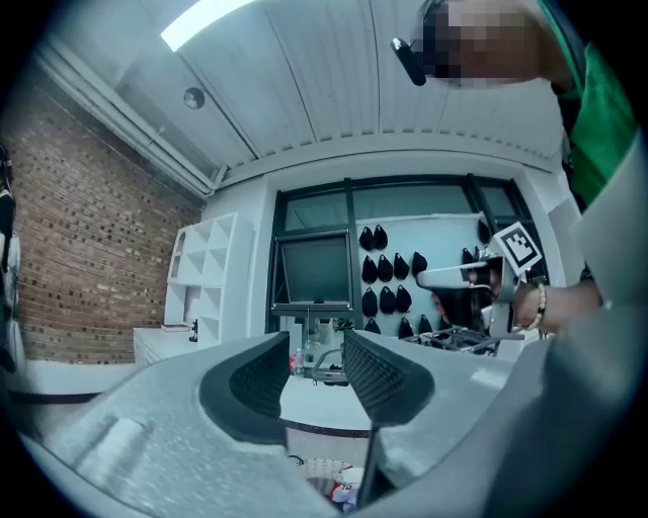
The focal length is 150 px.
depth of point (x=410, y=259)
1. 2.7 feet
2. 1.6 feet
3. 4.7 feet
4. 8.1 feet
Answer: 3
How far are point (x=331, y=254) and point (x=274, y=285) from each other?
1. 2.4 feet
2. 1.2 feet
3. 0.7 feet
Answer: 1
Give an estimate of the distance between point (x=410, y=259) and point (x=209, y=323).
1. 4.2 feet
2. 9.8 feet
3. 6.4 feet
Answer: 3
Roughly how far is point (x=304, y=250) from point (x=449, y=180) in the actual scene?
1. 15.4 feet
2. 7.0 feet
3. 22.8 feet
4. 10.4 feet
Answer: 2
Point (x=274, y=285) is how far from the camera?
1. 25.7 feet
2. 11.7 feet
3. 5.3 feet
Answer: 3
am i right that point (x=209, y=323) is further from camera than point (x=304, y=250)
1. Yes
2. No
Answer: 2
